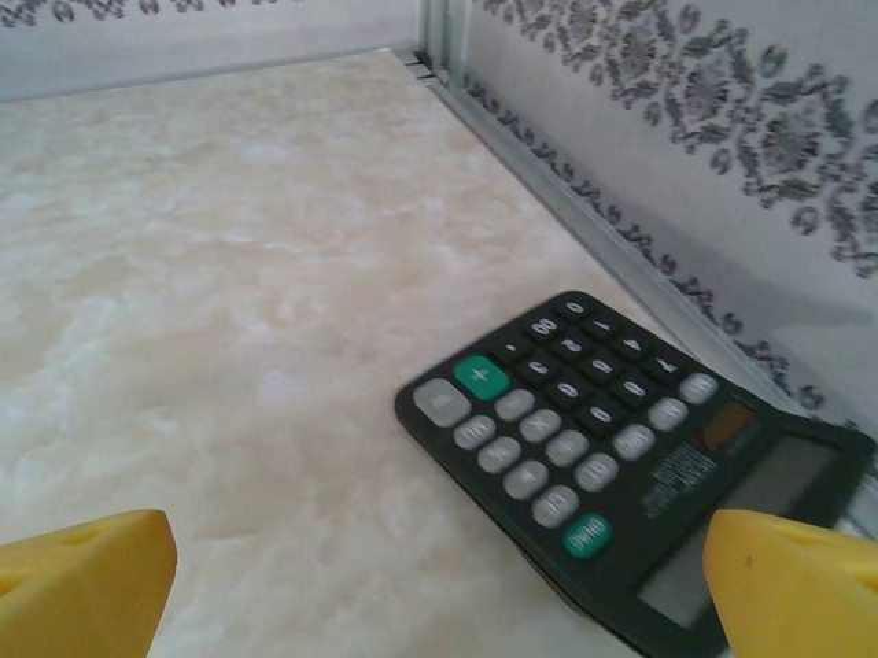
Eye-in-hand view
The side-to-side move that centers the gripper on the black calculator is 0.07 meters to the right.
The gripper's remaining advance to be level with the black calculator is 0.10 meters.
